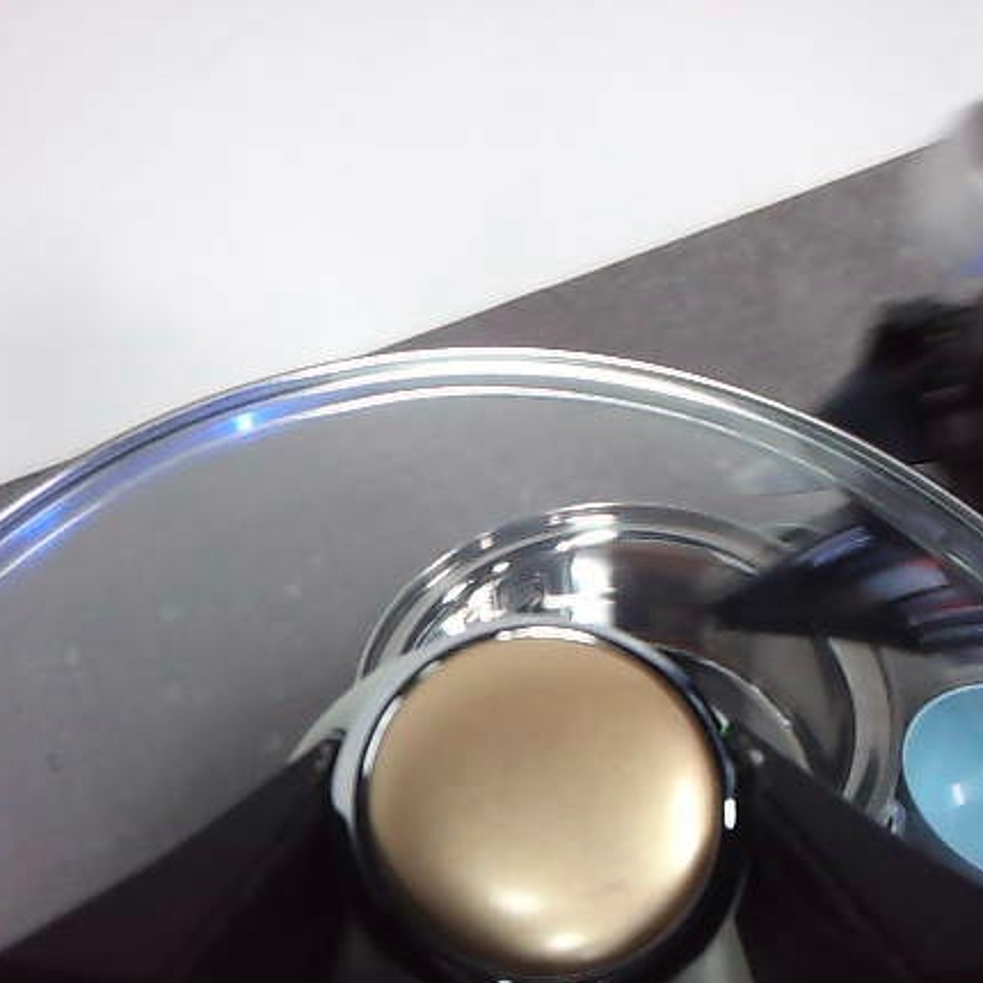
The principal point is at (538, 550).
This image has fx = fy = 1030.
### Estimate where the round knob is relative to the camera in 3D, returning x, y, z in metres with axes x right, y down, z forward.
0.001, 0.024, 0.103

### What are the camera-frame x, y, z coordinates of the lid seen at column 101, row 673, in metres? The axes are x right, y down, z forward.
-0.074, 0.021, 0.177

